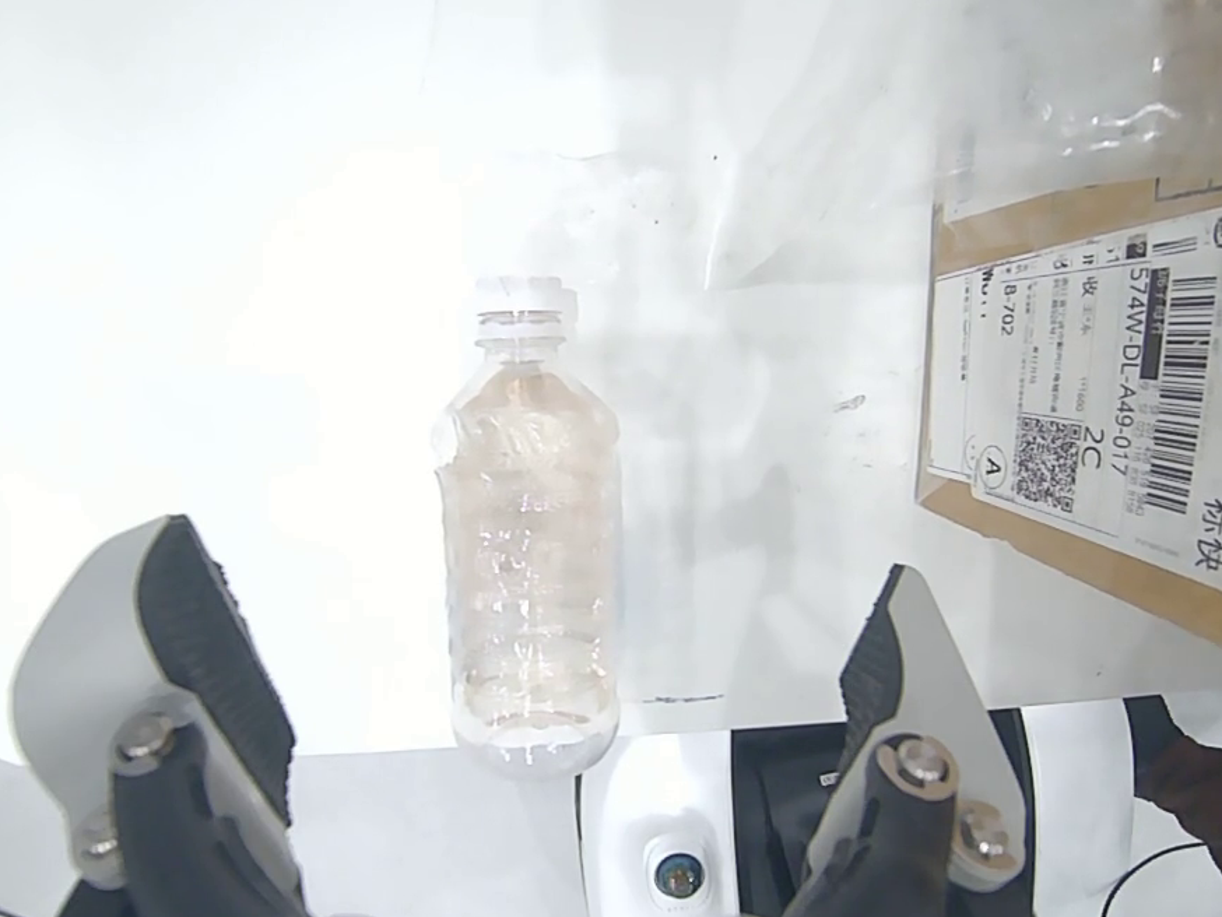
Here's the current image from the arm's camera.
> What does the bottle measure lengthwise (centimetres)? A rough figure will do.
roughly 18 cm
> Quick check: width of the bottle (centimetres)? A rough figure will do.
roughly 7 cm
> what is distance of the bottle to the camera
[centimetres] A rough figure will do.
roughly 24 cm
